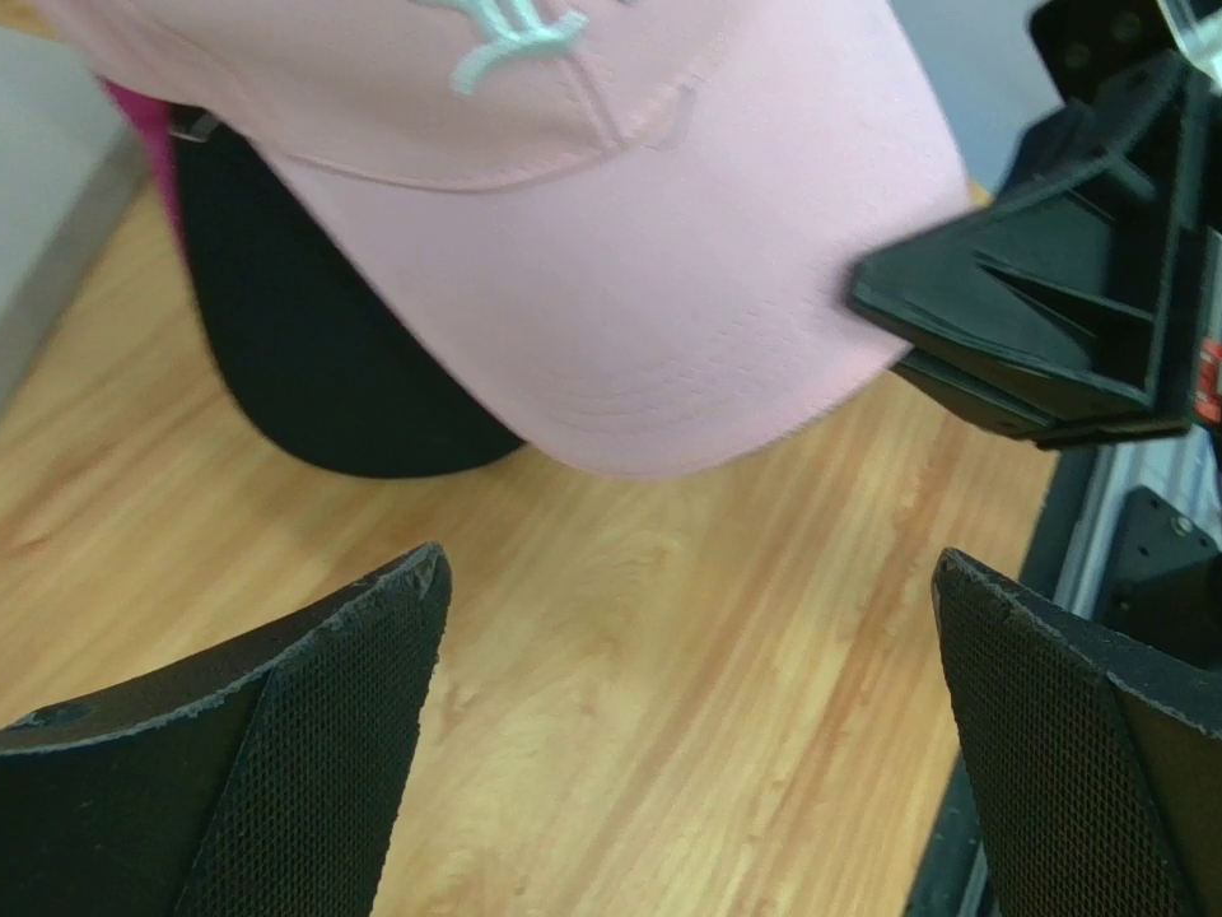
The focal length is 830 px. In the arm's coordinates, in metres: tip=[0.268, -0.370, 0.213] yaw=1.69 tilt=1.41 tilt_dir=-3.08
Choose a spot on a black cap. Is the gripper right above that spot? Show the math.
Black cap: pixel (335, 326)
Spot straight below the gripper: (504, 761)
Offset right in the picture ~ -0.086 m
Offset up in the picture ~ 0.122 m
Picture right, in the arm's axes = (cos(yaw), sin(yaw)) = (cos(1.69), sin(1.69)) = (-0.119, 0.993)
Picture up, in the arm's axes = (-sin(yaw), cos(yaw)) = (-0.993, -0.119)
Move = offset right * picture right + offset up * picture up = -0.086 * (-0.119, 0.993) + 0.122 * (-0.993, -0.119) = (-0.111, -0.100) m
New position = tip + move = (0.268, -0.370) + (-0.111, -0.100) = (0.157, -0.470) m
Distance to move = sqrt((-0.111)**2 + (-0.100)**2) = 0.149 m
Lined up (within 0.02 m)? 0.149 >= 0.02, so no
